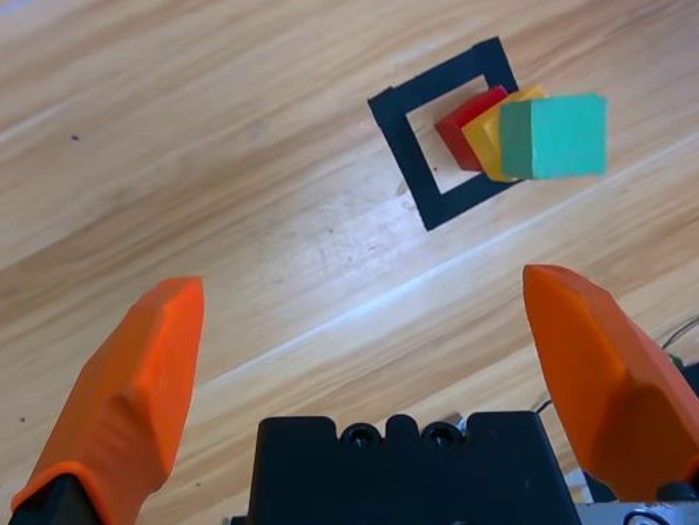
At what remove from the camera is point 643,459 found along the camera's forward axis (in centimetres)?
9.7

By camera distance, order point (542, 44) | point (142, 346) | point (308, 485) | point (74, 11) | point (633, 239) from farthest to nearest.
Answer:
point (633, 239) > point (542, 44) > point (74, 11) > point (142, 346) > point (308, 485)

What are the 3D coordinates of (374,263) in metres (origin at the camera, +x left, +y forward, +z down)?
(-0.018, 0.399, 0.001)

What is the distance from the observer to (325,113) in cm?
37.4

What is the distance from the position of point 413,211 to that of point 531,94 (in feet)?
0.390

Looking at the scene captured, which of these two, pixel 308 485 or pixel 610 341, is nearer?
pixel 308 485

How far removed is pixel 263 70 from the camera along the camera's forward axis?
36.4 cm

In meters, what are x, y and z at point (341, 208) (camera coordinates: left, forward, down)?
(0.006, 0.388, -0.038)

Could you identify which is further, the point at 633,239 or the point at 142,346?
the point at 633,239

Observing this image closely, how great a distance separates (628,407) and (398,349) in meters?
0.318

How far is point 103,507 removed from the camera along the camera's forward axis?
8.1 cm

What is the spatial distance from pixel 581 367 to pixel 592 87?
0.343m

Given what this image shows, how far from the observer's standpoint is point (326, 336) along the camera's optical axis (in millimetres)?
404

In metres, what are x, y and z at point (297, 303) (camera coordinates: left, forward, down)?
(0.038, 0.397, 0.030)

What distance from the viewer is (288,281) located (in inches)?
15.47

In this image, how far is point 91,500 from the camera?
0.080 meters

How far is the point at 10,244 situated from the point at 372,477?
1.237 ft

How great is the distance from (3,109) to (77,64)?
0.058 meters

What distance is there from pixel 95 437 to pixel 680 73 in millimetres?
458

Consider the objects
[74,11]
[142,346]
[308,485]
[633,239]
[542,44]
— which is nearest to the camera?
[308,485]

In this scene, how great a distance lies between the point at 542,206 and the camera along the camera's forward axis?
0.408m

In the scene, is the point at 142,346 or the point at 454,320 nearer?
the point at 142,346

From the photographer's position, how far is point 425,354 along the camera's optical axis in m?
0.418
